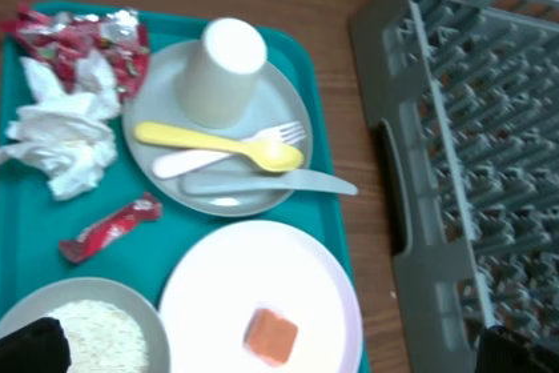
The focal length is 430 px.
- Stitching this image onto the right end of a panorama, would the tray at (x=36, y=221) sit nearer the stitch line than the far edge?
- yes
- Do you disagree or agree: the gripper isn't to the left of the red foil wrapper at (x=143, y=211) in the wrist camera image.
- agree
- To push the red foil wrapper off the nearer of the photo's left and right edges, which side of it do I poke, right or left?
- right
